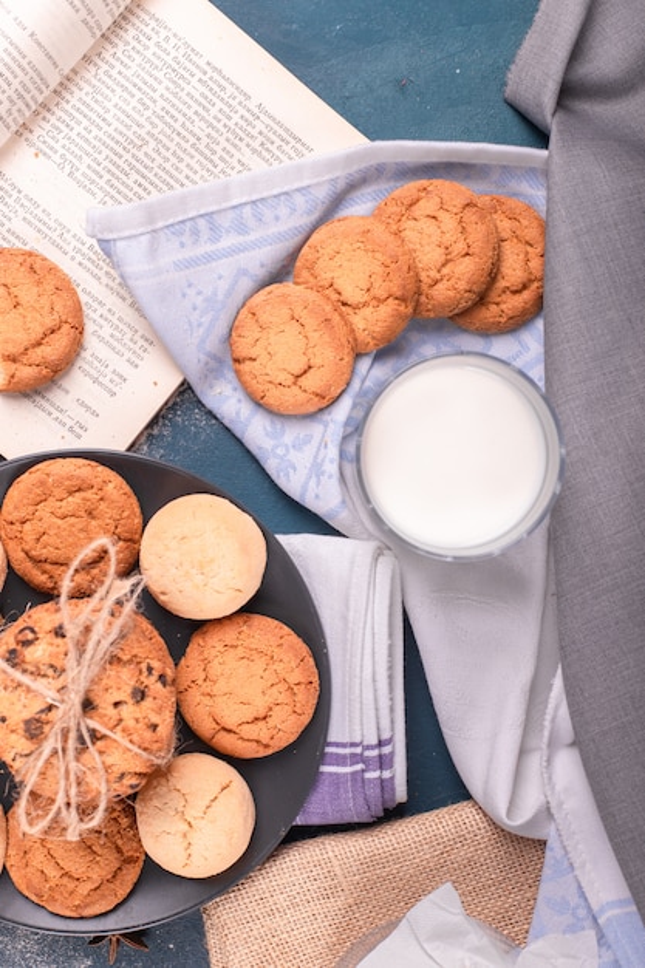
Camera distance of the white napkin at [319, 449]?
28.9 inches
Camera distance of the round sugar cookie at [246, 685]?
27.1 inches
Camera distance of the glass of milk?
27.3 inches
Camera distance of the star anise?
29.5 inches
